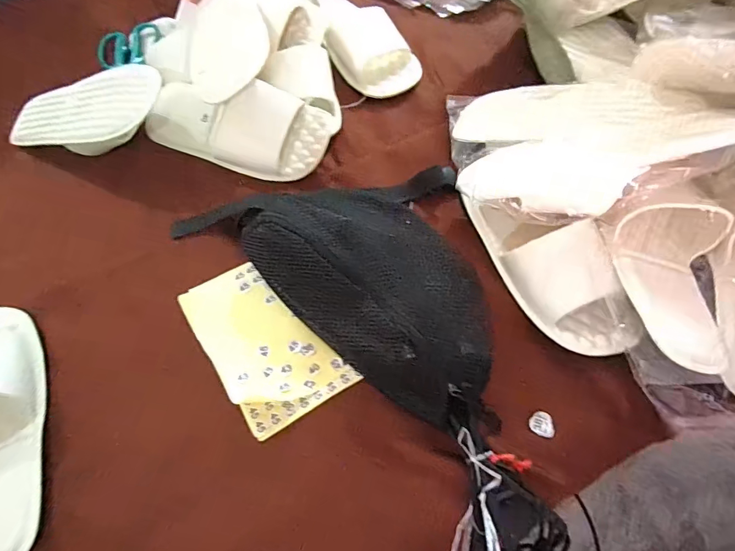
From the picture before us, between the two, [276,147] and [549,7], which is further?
[549,7]

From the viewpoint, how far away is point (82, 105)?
49.4 centimetres

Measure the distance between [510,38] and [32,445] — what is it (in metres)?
0.75

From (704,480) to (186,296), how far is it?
120.1cm

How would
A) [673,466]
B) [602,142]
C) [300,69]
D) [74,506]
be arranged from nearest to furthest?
[74,506]
[602,142]
[300,69]
[673,466]

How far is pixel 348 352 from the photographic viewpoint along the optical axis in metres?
0.41

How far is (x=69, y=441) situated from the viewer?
0.36 metres

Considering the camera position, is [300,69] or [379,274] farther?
[300,69]

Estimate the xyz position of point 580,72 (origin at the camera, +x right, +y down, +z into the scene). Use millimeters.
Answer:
(260, -249, 533)

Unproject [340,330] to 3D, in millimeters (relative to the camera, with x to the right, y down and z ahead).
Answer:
(-26, 52, 408)

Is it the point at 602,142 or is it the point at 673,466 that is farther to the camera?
the point at 673,466

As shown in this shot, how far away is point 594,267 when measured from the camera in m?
0.40

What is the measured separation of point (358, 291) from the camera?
40.2cm

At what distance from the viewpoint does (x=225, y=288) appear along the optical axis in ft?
1.45

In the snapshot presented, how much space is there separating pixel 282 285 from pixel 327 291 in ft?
0.16

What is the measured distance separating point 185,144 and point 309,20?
22.9cm

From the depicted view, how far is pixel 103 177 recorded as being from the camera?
0.52 meters

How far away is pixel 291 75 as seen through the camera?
0.53 m

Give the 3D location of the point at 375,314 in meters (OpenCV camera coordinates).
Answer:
(0.007, 0.036, 0.400)

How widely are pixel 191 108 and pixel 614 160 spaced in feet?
1.56

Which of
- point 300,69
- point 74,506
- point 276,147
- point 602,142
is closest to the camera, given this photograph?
point 74,506

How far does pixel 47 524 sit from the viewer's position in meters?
0.33

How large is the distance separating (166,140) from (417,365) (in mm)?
414
